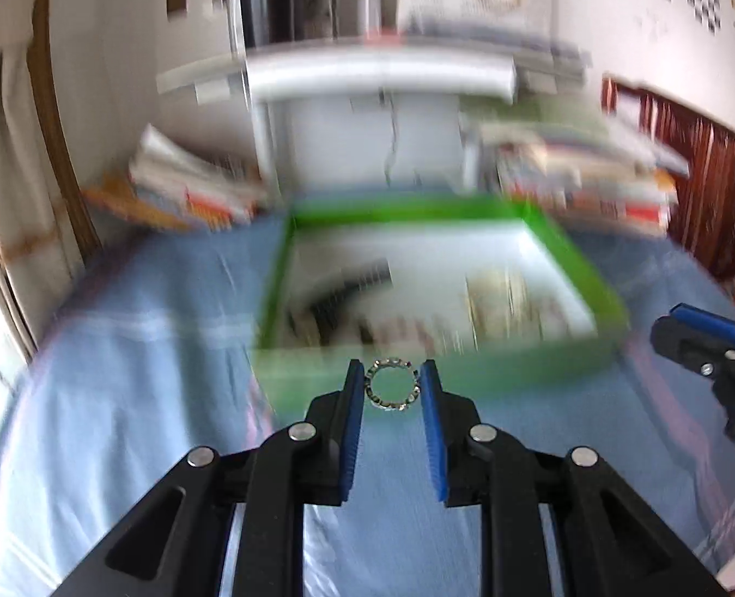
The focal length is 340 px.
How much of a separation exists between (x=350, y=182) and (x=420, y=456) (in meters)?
0.51

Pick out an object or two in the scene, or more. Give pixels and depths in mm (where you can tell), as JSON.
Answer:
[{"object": "green box", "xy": [570, 366], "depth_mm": 219}, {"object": "white stand", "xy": [347, 74], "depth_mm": 239}, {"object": "silver beaded ring bracelet", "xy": [391, 384]}]

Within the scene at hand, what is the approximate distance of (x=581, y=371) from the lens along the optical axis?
0.23 m

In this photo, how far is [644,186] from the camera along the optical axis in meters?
0.34

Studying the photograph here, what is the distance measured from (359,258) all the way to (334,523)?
0.27 m

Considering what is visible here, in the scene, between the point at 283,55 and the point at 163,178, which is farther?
the point at 163,178

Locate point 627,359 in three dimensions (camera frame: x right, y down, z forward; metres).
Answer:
(0.251, 0.063, 0.249)

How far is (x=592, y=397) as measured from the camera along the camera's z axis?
230 millimetres

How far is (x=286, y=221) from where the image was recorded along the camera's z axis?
32.1cm

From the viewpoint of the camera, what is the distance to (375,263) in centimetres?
37.5

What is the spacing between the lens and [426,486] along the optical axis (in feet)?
0.65

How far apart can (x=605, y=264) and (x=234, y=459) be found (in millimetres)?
449

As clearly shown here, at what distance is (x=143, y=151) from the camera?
34.8cm

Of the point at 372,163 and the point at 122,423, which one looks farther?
the point at 372,163

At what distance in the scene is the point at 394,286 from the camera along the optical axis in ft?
1.14

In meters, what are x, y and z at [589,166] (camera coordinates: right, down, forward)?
(0.279, -0.165, 0.331)

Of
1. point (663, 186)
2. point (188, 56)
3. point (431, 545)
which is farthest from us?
point (188, 56)

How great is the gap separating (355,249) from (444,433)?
1.003 feet
